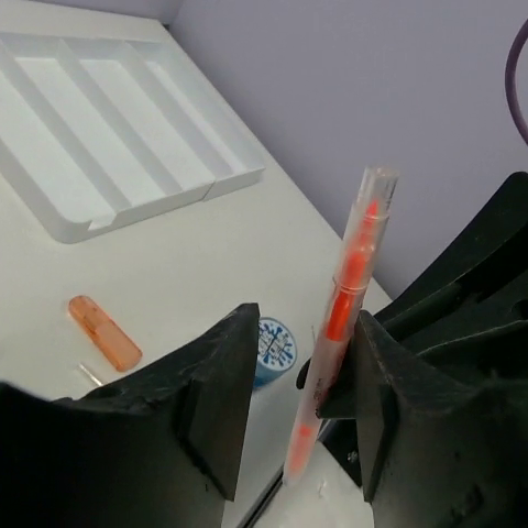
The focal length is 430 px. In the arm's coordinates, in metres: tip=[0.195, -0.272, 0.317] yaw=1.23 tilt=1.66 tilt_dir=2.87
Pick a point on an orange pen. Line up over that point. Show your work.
Orange pen: at (347, 314)
Spot straight below the gripper: (56, 520)
Offset right in the picture ≈ 0.002 m
Offset up in the picture ≈ -0.013 m (as if seen from straight overhead; perspective puts the point's pixel above the landing spot)
Picture right, in the arm's axes = (cos(yaw), sin(yaw)) = (cos(1.23), sin(1.23)) = (0.334, 0.942)
Picture up, in the arm's axes = (-sin(yaw), cos(yaw)) = (-0.942, 0.334)
Move = offset right × picture right + offset up × picture up = 0.002 × (0.334, 0.942) + (-0.013) × (-0.942, 0.334) = (0.013, -0.002) m
New position = tip + move = (0.195, -0.272) + (0.013, -0.002) = (0.208, -0.274) m
Distance to move = √(0.013² + (-0.002)²) = 0.013 m
Lined up before the move (within 0.02 m)? 0.013 < 0.02, so yes
